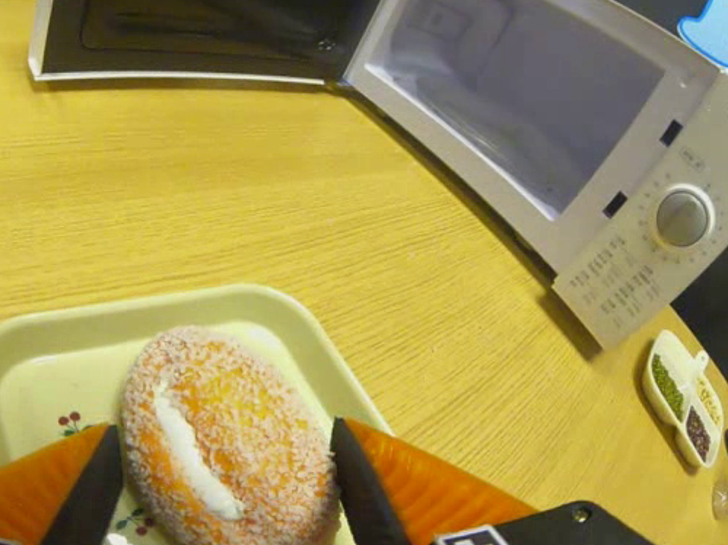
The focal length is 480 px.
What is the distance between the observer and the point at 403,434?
0.681 ft

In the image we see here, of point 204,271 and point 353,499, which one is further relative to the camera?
point 204,271

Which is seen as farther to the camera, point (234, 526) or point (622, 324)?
point (622, 324)

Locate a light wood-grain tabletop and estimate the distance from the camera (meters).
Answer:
(104, 171), 0.235 meters

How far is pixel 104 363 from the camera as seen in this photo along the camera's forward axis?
0.159 metres

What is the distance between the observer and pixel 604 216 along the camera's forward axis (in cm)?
31.2

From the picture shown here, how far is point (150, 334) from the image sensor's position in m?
0.176

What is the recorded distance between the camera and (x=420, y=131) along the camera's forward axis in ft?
1.446

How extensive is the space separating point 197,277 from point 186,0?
25.0cm

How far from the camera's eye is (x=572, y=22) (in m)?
0.301

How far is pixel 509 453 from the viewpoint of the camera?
0.749ft

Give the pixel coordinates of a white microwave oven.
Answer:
(600,127)

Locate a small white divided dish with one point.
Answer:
(684,402)

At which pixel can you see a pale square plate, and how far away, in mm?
[31,382], 137 mm

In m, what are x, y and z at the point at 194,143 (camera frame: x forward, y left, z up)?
(0.297, 0.114, 0.102)

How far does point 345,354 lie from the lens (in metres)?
0.227

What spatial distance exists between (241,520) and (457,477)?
0.196 ft

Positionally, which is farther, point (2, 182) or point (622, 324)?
point (622, 324)

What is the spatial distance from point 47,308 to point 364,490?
0.488 ft

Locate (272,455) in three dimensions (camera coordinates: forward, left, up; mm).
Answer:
(125, 23, -60)

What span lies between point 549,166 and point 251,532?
1.269 feet
